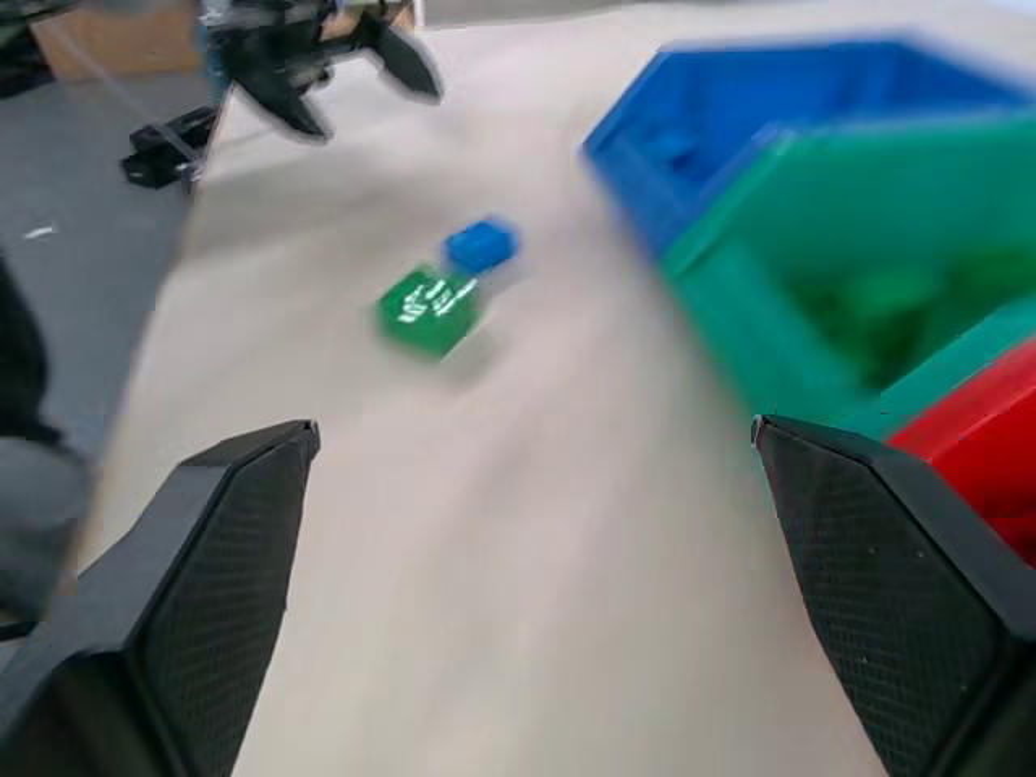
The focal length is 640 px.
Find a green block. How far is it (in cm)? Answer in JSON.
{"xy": [429, 308], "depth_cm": 25.7}
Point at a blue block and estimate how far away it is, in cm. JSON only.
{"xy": [488, 243], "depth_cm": 29.9}
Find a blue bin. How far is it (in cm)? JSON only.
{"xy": [692, 122], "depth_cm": 33.3}
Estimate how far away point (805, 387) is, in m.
0.192
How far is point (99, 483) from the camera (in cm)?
22.0
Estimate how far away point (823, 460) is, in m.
0.084
